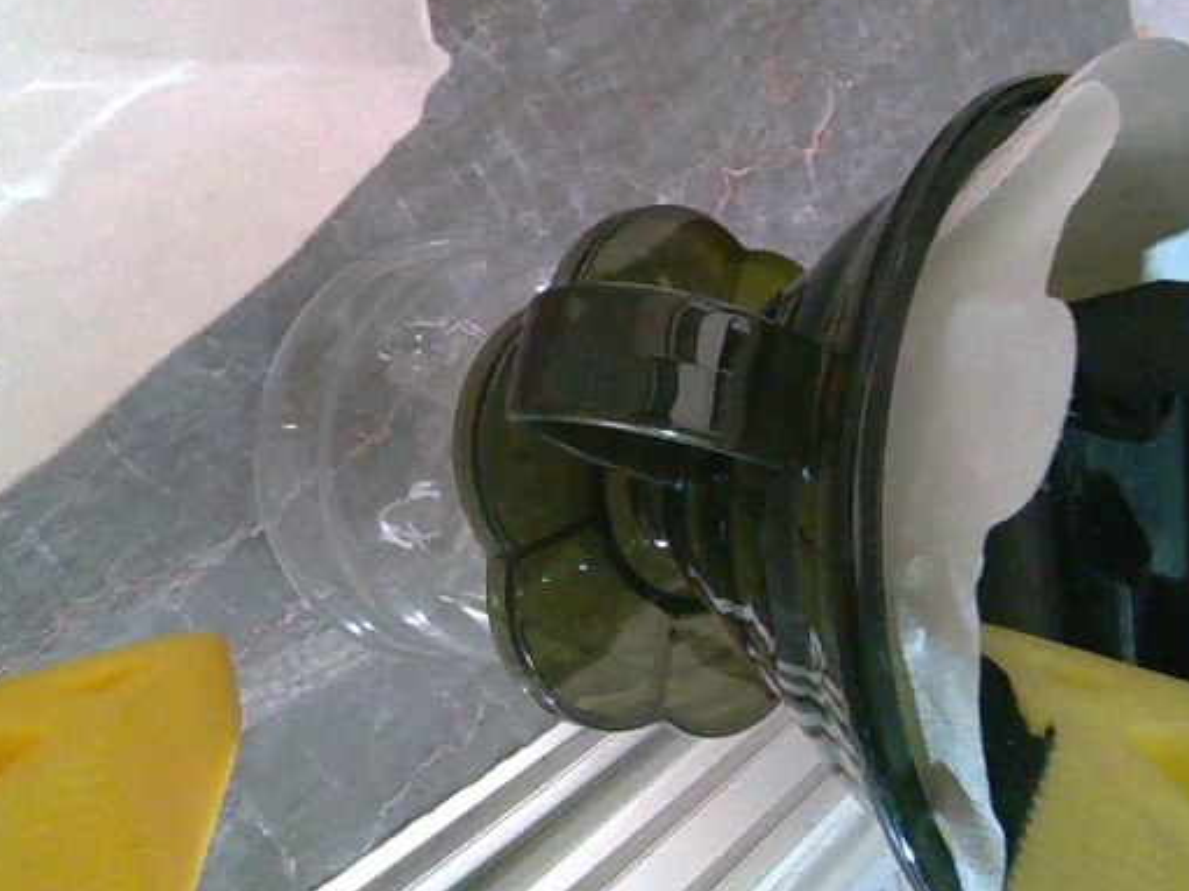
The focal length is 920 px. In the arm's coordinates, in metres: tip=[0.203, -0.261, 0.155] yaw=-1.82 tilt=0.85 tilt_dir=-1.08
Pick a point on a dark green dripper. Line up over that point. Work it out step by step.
Dark green dripper: pixel (764, 543)
Going straight down, the gripper lands at: (174, 536)
Error right in the image ≈ 0.019 m
Error up in the image ≈ 0.012 m
Image right, in the arm's axes = (cos(yaw), sin(yaw)) = (cos(-1.82), sin(-1.82)) = (-0.247, -0.969)
Image up, in the arm's axes = (-sin(yaw), cos(yaw)) = (0.969, -0.247)
Move = error right · image right + error up · image up = 0.019 · (-0.247, -0.969) + 0.012 · (0.969, -0.247) = (0.007, -0.021) m
New position = tip + move = (0.203, -0.261) + (0.007, -0.021) = (0.210, -0.282) m
Length of the move = √(0.007² + (-0.021)²) = 0.022 m
Lined up to begin with (within 0.02 m)? 0.022 ≥ 0.02, so no
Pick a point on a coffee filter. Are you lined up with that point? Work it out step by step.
Coffee filter: pixel (1010, 357)
Going straight down, the gripper lands at: (174, 536)
Error right in the image ≈ 0.021 m
Error up in the image ≈ 0.031 m
Image right, in the arm's axes = (cos(yaw), sin(yaw)) = (cos(-1.82), sin(-1.82)) = (-0.247, -0.969)
Image up, in the arm's axes = (-sin(yaw), cos(yaw)) = (0.969, -0.247)
Move = error right · image right + error up · image up = 0.021 · (-0.247, -0.969) + 0.031 · (0.969, -0.247) = (0.025, -0.028) m
New position = tip + move = (0.203, -0.261) + (0.025, -0.028) = (0.228, -0.289) m
Length of the move = √(0.025² + (-0.028)²) = 0.038 m
Lined up (within 0.02 m)? 0.038 ≥ 0.02, so no
